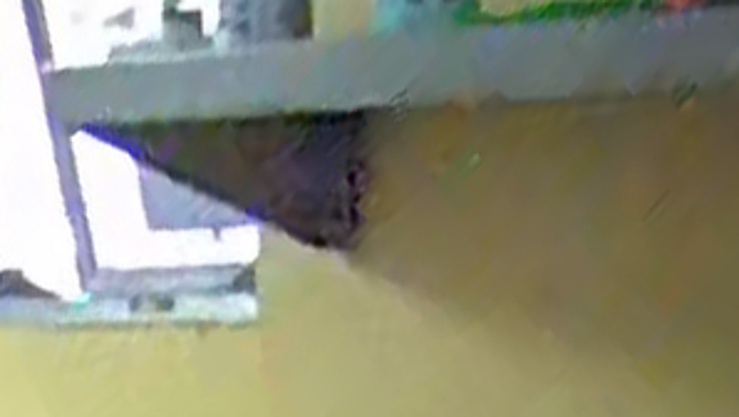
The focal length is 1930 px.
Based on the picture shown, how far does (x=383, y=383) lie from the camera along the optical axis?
5.073ft

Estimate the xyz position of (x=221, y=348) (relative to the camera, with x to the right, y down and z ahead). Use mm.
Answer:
(-131, 124, 1708)

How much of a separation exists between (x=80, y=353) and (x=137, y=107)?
1.341 ft

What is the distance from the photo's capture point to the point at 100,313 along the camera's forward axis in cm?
185.2

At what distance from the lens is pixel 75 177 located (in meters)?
2.04

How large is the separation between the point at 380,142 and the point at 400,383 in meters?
0.24

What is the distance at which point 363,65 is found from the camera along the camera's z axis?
130.5 cm

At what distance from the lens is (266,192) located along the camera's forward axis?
4.885ft

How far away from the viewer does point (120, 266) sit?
2.02 metres

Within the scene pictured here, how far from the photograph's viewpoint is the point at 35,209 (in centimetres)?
242.9

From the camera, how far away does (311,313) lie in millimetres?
1545

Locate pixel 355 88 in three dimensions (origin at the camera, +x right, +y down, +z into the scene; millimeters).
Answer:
(-10, -82, 1331)

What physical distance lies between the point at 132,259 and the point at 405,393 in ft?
1.92

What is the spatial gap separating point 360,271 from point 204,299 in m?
0.34

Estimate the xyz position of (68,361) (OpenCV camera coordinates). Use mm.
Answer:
(-294, 150, 1872)

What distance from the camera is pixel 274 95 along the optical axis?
1.41 m
